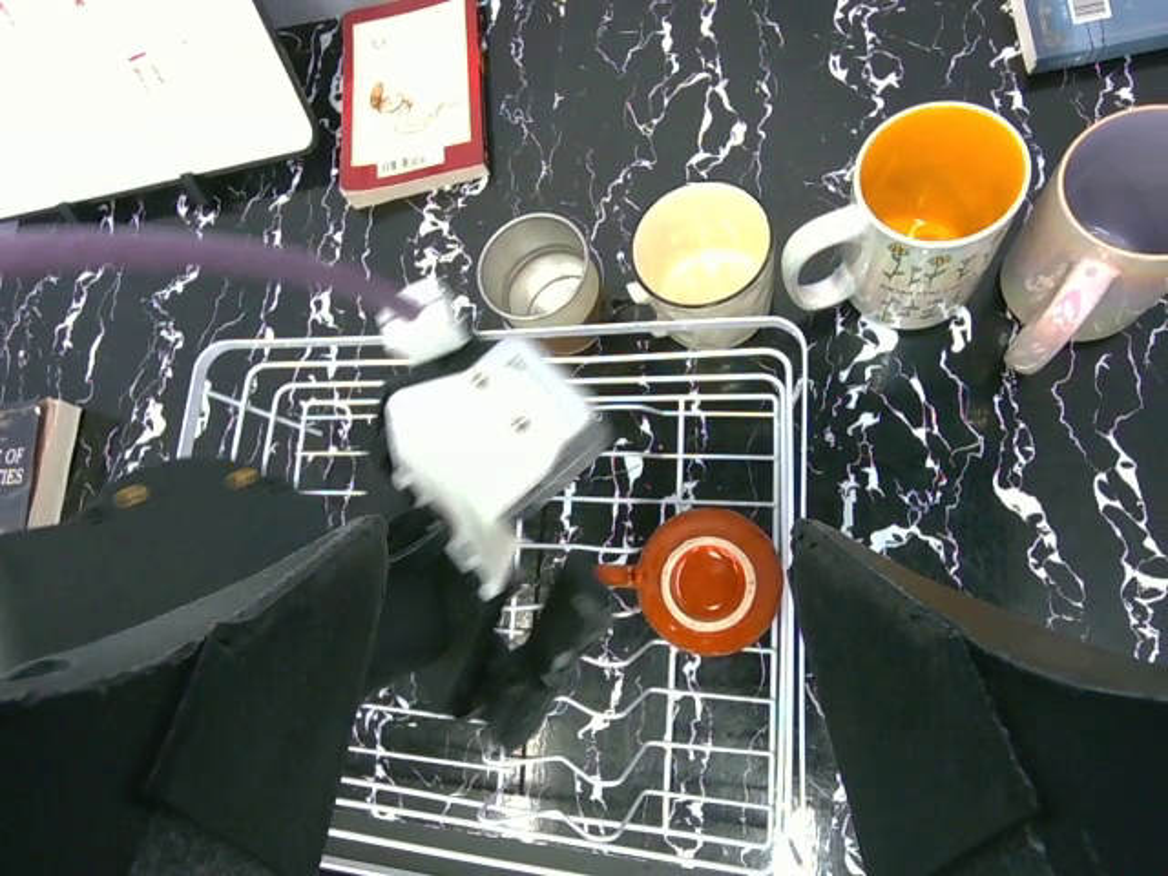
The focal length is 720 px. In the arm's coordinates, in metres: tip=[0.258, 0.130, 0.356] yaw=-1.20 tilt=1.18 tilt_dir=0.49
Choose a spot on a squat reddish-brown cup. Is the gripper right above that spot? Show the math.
Squat reddish-brown cup: at (709, 579)
Where the gripper would land: (721, 611)
Offset right in the image ≈ -0.006 m
Offset up in the image ≈ 0.016 m
Image right, in the arm's axes = (cos(yaw), sin(yaw)) = (cos(-1.20), sin(-1.20)) = (0.362, -0.932)
Image up, in the arm's axes = (-sin(yaw), cos(yaw)) = (0.932, 0.362)
Move = offset right × image right + offset up × image up = -0.006 × (0.362, -0.932) + 0.016 × (0.932, 0.362) = (0.013, 0.011) m
Goal = tip + move = (0.258, 0.130) + (0.013, 0.011) = (0.271, 0.141) m
Length of the move = √(0.013² + 0.011²) = 0.017 m
Lined up (within 0.02 m)? 0.017 < 0.02, so yes
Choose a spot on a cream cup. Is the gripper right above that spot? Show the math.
Cream cup: at (705, 254)
Where the gripper would land: (721, 611)
Offset right in the image ≈ -0.004 m
Offset up in the image ≈ 0.256 m
Image right, in the arm's axes = (cos(yaw), sin(yaw)) = (cos(-1.20), sin(-1.20)) = (0.362, -0.932)
Image up, in the arm's axes = (-sin(yaw), cos(yaw)) = (0.932, 0.362)
Move = offset right × image right + offset up × image up = -0.004 × (0.362, -0.932) + 0.256 × (0.932, 0.362) = (0.237, 0.096) m
Goal = tip + move = (0.258, 0.130) + (0.237, 0.096) = (0.495, 0.226) m
Length of the move = √(0.237² + 0.096²) = 0.256 m
Lined up (within 0.02 m)? 0.256 ≥ 0.02, so no
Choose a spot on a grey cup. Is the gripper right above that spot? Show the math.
Grey cup: at (541, 274)
Where the gripper would land: (721, 611)
Offset right in the image ≈ -0.122 m
Offset up in the image ≈ 0.248 m
Image right, in the arm's axes = (cos(yaw), sin(yaw)) = (cos(-1.20), sin(-1.20)) = (0.362, -0.932)
Image up, in the arm's axes = (-sin(yaw), cos(yaw)) = (0.932, 0.362)
Move = offset right × image right + offset up × image up = -0.122 × (0.362, -0.932) + 0.248 × (0.932, 0.362) = (0.187, 0.203) m
Goal = tip + move = (0.258, 0.130) + (0.187, 0.203) = (0.445, 0.333) m
Length of the move = √(0.187² + 0.203²) = 0.276 m
Lined up (within 0.02 m)? 0.276 ≥ 0.02, so no
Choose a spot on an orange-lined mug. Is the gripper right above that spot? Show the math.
Orange-lined mug: at (931, 192)
Where the gripper would land: (721, 611)
Offset right in the image ≈ 0.141 m
Offset up in the image ≈ 0.251 m
Image right, in the arm's axes = (cos(yaw), sin(yaw)) = (cos(-1.20), sin(-1.20)) = (0.362, -0.932)
Image up, in the arm's axes = (-sin(yaw), cos(yaw)) = (0.932, 0.362)
Move = offset right × image right + offset up × image up = 0.141 × (0.362, -0.932) + 0.251 × (0.932, 0.362) = (0.285, -0.041) m
Goal = tip + move = (0.258, 0.130) + (0.285, -0.041) = (0.543, 0.089) m
Length of the move = √(0.285² + (-0.041)²) = 0.288 m
Lined up (within 0.02 m)? 0.288 ≥ 0.02, so no
